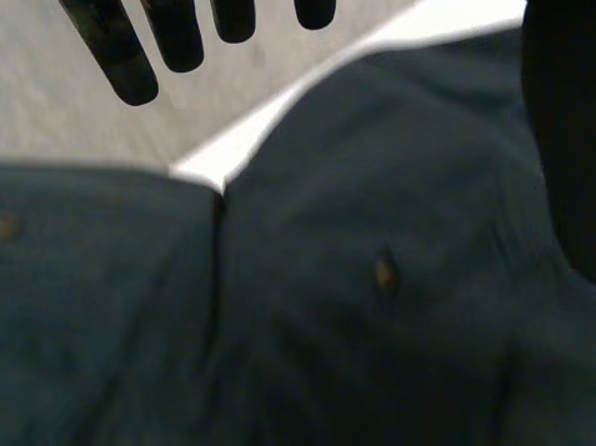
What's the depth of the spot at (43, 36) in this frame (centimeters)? The distance between the lens and the spot at (43, 36) is 64.6 centimeters.
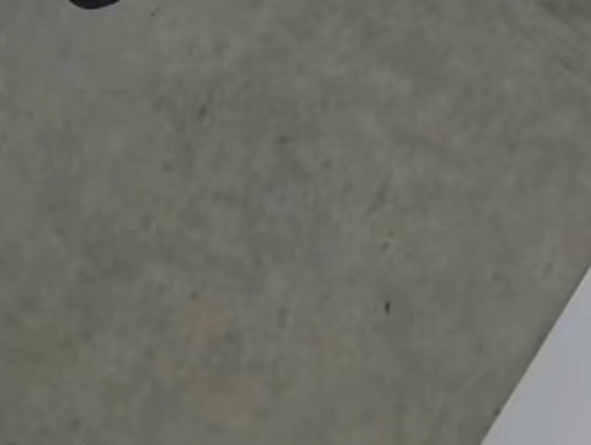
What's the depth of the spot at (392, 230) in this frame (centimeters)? The distance between the lens and the spot at (392, 230) is 56.8 centimeters.
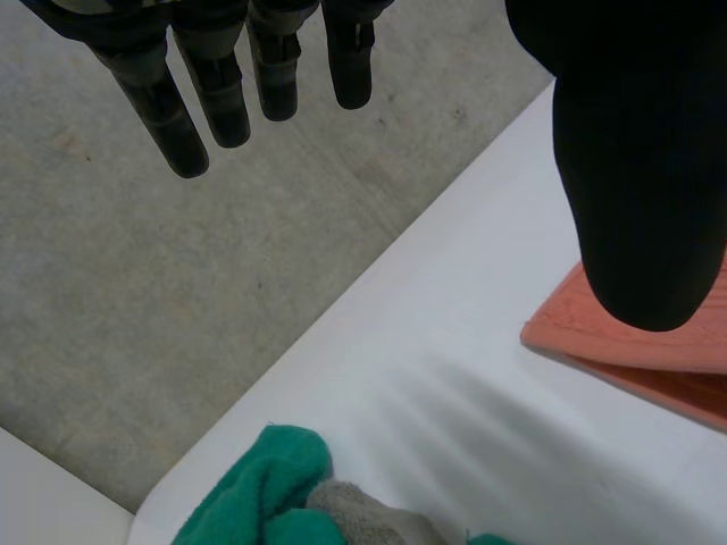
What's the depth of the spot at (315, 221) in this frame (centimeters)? The distance between the lens and the spot at (315, 221) is 67.6 centimeters.
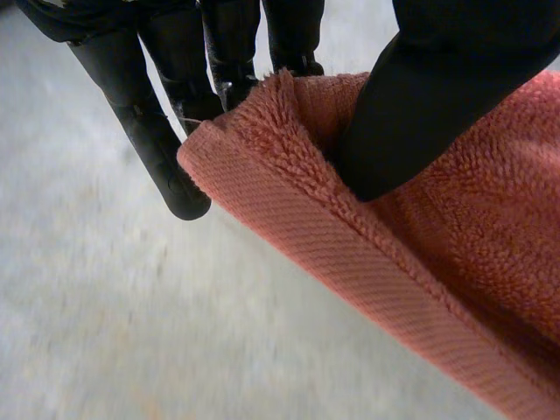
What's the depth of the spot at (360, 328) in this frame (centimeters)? The distance between the lens and the spot at (360, 328) is 64.0 centimeters.
